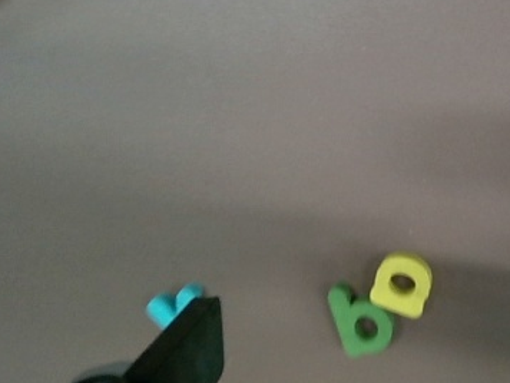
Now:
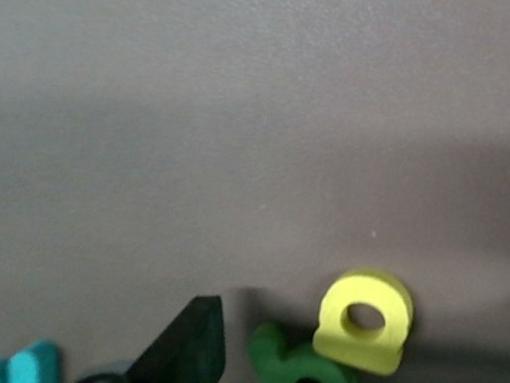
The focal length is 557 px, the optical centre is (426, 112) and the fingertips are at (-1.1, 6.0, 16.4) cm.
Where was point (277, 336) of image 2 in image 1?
[346, 290]
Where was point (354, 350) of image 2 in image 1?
[395, 301]
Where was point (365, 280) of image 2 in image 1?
[402, 260]
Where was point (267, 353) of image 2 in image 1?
[340, 299]
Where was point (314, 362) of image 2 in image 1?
[369, 307]
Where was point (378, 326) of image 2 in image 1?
[411, 287]
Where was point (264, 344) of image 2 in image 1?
[339, 293]
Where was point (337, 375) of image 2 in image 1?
[383, 315]
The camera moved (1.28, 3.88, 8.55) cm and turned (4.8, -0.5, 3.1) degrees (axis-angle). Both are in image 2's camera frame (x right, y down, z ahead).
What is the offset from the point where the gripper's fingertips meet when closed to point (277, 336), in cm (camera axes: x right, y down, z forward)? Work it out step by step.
In image 1: (346, 290)
Lens distortion: small
Corrected for the turn = (346, 290) rotated by (-4.8, 0.5, -3.1) degrees = (360, 347)
Disparity in x = 360 - 277 = 83 px
Pixels from centre = 360 - 426 = -66 px
Depth = (focal length * move right - pixels from centre * move ahead) / disparity = (557 * 1.28 - (-66) * 8.55) / 83 = (712.96 - (-564.3)) / 83 = 1277.26 / 83 = 15.4 cm
Right of the camera = (x - centre x) * depth / focal length = (277 - 426) * 15.4 / 557 = -4.1 cm
Down from the camera = (y - centre y) * depth / focal length = (336 - 112) * 15.4 / 557 = 6.2 cm
Offset = (right, down, depth) - fingertips = (-4.1, 6.2, 15.4) - (-1.1, 6.0, 16.4) = (-3.0, 0.2, -1.0) cm
Would closing now pinch that exact spot? maybe
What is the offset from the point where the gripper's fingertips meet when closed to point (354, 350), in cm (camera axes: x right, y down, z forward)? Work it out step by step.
In image 1: (395, 301)
Lens distortion: small
Corrected for the turn = (395, 301) rotated by (-4.8, 0.5, -3.1) degrees = (411, 356)
Disparity in x = 411 - 354 = 57 px
Pixels from centre = 411 - 426 = -15 px
Depth = (focal length * move right - pixels from centre * move ahead) / disparity = (557 * 1.28 - (-15) * 8.55) / 57 = (712.96 - (-128.25)) / 57 = 841.21 / 57 = 14.8 cm
Right of the camera = (x - centre x) * depth / focal length = (354 - 426) * 14.8 / 557 = -1.9 cm
Down from the camera = (y - centre y) * depth / focal length = (350 - 112) * 14.8 / 557 = 6.3 cm
Offset = (right, down, depth) - fingertips = (-1.9, 6.3, 14.8) - (-1.1, 6.0, 16.4) = (-0.8, 0.3, -1.6) cm
Would closing now pinch that exact spot? yes
